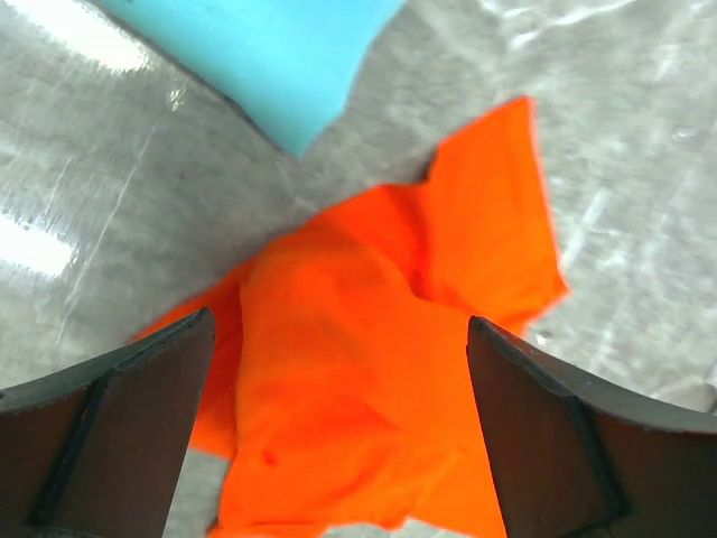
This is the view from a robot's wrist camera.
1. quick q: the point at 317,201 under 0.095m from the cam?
No.
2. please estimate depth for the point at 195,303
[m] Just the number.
0.218
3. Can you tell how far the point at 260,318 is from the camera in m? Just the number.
0.207
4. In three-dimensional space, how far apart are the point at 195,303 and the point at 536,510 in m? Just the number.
0.177
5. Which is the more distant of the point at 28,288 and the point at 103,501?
point at 28,288
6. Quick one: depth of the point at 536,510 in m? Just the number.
0.091
